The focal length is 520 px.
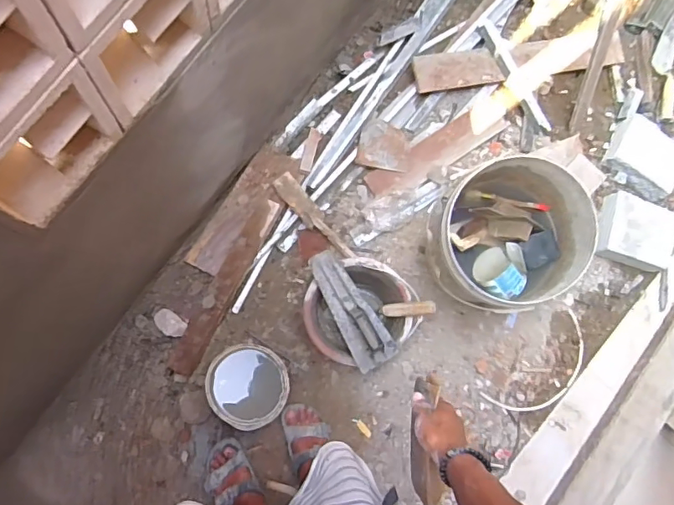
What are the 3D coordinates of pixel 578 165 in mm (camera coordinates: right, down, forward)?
(615, -215, 1377)

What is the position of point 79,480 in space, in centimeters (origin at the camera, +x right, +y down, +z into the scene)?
(-60.2, 53.6, 116.5)

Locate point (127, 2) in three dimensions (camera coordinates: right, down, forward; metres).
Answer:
(-0.228, -0.267, 0.597)

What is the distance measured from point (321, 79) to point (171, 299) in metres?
0.681

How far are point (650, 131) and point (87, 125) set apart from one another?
139.7cm

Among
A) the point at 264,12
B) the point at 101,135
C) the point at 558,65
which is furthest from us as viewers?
the point at 558,65

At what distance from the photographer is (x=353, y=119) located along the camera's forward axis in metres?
1.396

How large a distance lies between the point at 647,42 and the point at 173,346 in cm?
149.5

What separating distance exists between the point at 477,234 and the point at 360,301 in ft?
0.980

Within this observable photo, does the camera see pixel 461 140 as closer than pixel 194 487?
No

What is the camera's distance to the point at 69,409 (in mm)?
1182

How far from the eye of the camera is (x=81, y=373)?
1.191 meters

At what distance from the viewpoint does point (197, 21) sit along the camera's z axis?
0.746 metres

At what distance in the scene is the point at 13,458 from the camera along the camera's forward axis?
43.45 inches

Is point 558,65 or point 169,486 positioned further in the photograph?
point 558,65

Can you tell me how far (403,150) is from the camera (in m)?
1.354

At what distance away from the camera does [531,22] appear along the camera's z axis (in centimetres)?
149.7

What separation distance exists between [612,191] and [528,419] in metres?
0.638

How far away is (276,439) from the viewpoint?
4.088ft

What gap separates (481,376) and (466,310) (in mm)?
174

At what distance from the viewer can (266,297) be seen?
1.313m

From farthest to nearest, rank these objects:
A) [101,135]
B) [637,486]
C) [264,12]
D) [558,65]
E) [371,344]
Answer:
[558,65] > [637,486] > [371,344] > [264,12] > [101,135]

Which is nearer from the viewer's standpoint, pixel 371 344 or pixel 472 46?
pixel 371 344
